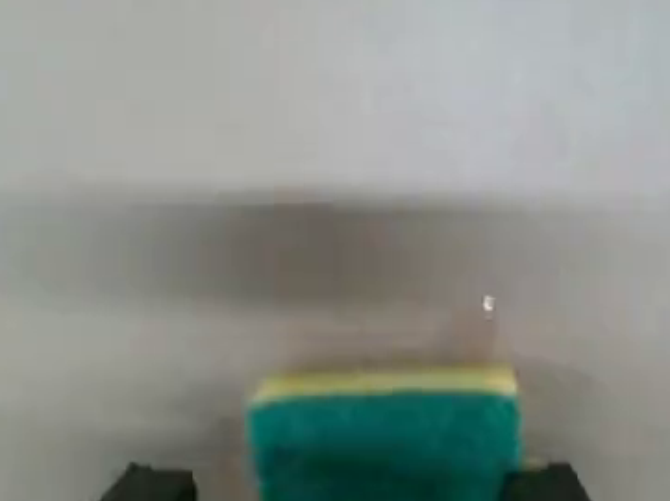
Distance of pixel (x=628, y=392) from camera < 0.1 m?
No

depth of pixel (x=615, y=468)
~0.193 m

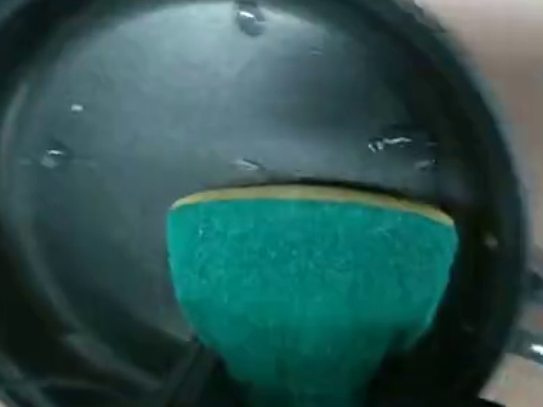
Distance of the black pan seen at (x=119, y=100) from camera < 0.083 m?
No

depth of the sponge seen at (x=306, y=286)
~0.123 m

